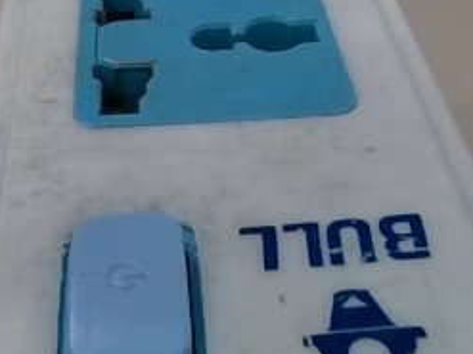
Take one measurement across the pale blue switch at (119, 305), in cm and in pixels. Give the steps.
Physical span ≈ 1.0 cm
Edge pixels: (65, 309), (189, 302)
Apparent span = √((189 − 65)² + (309 − 302)²) = 124 px
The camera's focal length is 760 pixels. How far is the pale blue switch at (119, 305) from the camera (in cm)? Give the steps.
Depth = focal length × physical span / apparent span = 760 × 1.0 / 124 = 6.1 cm
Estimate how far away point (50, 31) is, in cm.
9.6
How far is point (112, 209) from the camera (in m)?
0.074
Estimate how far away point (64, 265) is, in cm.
6.9
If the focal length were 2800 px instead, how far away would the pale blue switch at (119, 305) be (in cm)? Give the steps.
Depth = focal length × physical span / apparent span = 2800 × 1.0 / 124 = 22.6 cm
